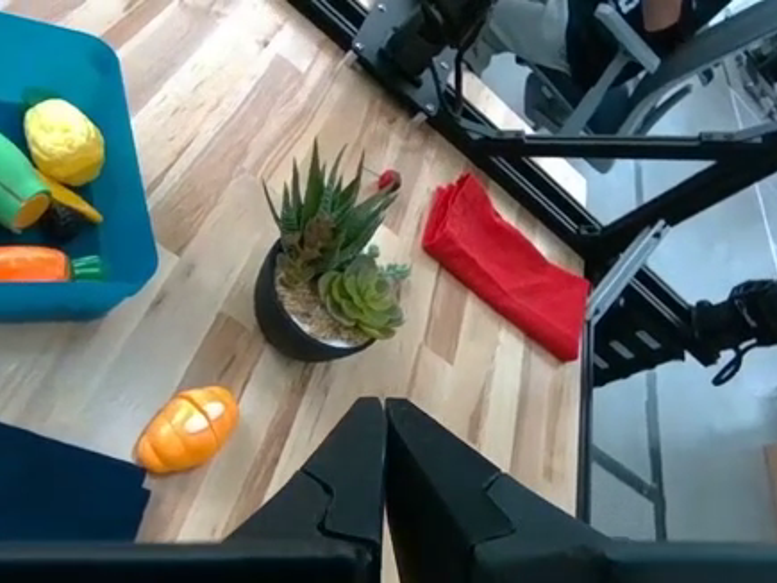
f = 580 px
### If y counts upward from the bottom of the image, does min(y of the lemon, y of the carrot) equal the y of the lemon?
no

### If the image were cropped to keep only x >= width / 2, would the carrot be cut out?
yes

